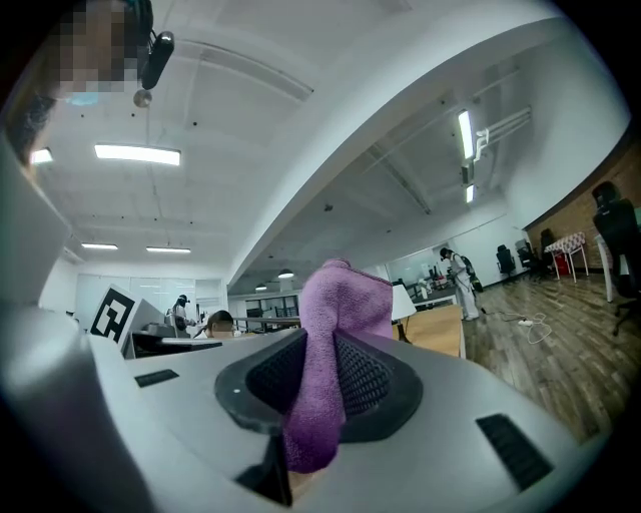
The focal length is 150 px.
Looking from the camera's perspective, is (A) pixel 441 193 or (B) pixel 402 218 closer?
(A) pixel 441 193

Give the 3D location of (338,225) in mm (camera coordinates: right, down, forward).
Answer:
(700, -1135, 5546)

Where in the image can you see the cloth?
(326, 301)

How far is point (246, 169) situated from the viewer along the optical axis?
263.3 centimetres

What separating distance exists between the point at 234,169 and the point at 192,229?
2832mm

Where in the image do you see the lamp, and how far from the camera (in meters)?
(405, 300), 0.761 meters

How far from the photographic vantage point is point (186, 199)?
283.2 cm

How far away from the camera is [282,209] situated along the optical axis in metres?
1.666

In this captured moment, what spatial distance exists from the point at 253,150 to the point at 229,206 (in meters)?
1.796

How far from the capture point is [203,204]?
10.417 ft

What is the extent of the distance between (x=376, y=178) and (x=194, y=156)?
3.937 metres

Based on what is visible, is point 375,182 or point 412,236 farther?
point 412,236

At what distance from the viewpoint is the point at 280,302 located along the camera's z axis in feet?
19.885

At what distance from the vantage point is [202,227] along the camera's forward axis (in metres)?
3.962

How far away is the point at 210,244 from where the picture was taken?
4961 mm

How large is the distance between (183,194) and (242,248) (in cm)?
195.7

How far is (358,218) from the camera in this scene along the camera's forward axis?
5.287 meters

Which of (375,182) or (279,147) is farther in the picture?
(375,182)

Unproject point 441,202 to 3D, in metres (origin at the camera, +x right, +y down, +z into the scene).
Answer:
(4.742, -2.080, 4.761)
